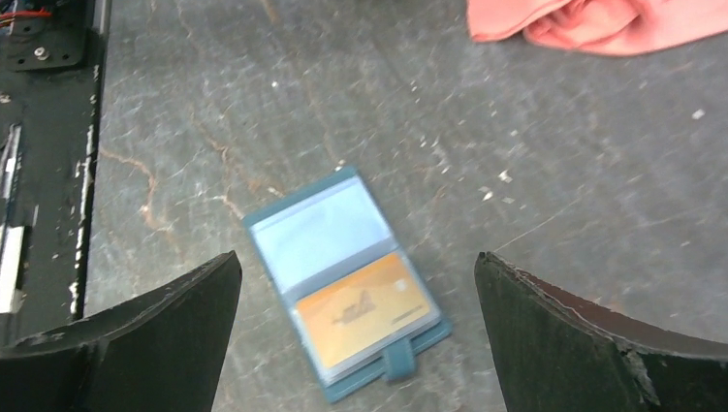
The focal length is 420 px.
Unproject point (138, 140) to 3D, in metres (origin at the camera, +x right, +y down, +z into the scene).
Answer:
(-0.201, -0.059, 0.371)

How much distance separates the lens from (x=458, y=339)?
0.310 m

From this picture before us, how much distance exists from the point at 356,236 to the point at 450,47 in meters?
0.222

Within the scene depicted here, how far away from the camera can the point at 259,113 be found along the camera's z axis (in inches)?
15.14

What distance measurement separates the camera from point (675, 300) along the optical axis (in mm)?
324

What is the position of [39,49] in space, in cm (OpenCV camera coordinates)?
(-30.6, -14.7, 39.3)

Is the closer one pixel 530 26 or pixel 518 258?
pixel 518 258

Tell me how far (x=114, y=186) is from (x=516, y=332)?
35.4 cm

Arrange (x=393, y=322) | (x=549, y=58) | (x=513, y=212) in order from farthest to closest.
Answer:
(x=549, y=58)
(x=513, y=212)
(x=393, y=322)

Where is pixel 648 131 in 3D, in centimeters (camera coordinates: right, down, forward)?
(26.2, -6.8, 38.4)

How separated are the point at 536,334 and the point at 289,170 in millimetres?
291

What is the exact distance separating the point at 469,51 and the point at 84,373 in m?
0.421

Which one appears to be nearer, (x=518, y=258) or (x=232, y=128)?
(x=518, y=258)

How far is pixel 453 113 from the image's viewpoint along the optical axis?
388 millimetres

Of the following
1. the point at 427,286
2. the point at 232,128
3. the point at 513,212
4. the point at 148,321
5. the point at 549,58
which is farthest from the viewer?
the point at 549,58

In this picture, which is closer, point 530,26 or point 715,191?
point 715,191

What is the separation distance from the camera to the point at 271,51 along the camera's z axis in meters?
0.413

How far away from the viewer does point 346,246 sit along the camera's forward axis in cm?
32.2

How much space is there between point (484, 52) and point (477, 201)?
0.529 ft

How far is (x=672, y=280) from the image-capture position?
13.00 inches

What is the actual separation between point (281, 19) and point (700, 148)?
415 millimetres

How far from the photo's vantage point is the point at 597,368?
73 millimetres

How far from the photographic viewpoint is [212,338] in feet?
0.393
